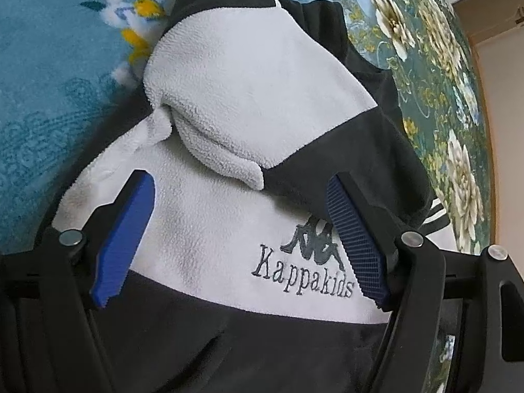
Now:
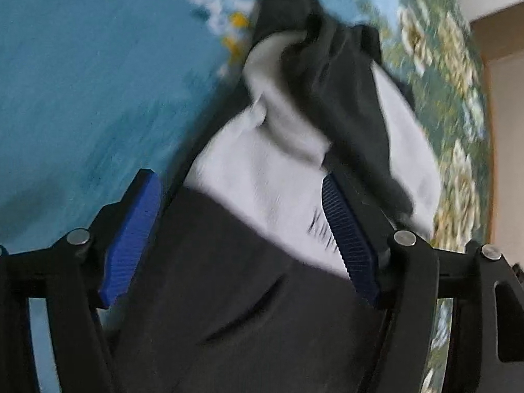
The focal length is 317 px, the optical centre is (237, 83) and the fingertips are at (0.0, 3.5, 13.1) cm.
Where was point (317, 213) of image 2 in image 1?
[267, 247]
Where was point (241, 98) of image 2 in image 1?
[137, 106]
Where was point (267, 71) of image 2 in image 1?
[176, 65]
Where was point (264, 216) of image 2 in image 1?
[177, 263]
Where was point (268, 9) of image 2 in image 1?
out of view
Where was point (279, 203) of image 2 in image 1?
[200, 244]
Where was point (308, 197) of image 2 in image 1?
[246, 230]
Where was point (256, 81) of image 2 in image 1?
[159, 79]
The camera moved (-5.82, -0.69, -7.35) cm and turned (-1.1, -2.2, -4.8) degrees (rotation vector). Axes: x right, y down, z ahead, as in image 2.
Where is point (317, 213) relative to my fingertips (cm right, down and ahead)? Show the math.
Same point in image 1: (267, 247)
Lens distortion: too large to triangulate
Depth ≈ 27.8 cm
Right of the camera ≈ 7.6 cm
Down from the camera ≈ 12.4 cm
Offset = (right, down, depth) - fingertips = (7.6, 12.4, 27.8) - (0.0, 3.5, 13.1) = (7.6, 8.9, 14.7) cm
Between the fingers? no
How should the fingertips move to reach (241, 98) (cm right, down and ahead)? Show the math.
Same point in image 1: (137, 106)
Lens distortion: small
With the camera's turn undone = (137, 106) rotated by (1.1, 2.2, 4.8) degrees = (149, 92)
Disparity in x = 149 - 241 = -92 px
Pixels from centre = 149 - 237 = -88 px
Depth = (focal length * move right - pixels from centre * move ahead) / disparity = (317 * (-5.82) - (-88) * (-7.35)) / (-92) = (-1844.94 - 646.8) / (-92) = -2491.74 / (-92) = 27.1 cm
Right of the camera = (x - centre x) * depth / focal length = (241 - 237) * 27.1 / 317 = 0.3 cm
Down from the camera = (y - centre y) * depth / focal length = (98 - 83) * 27.1 / 317 = 1.3 cm
Offset = (right, down, depth) - fingertips = (0.3, 1.3, 27.1) - (0.0, 3.5, 13.1) = (0.3, -2.2, 14.0) cm
Between the fingers? no
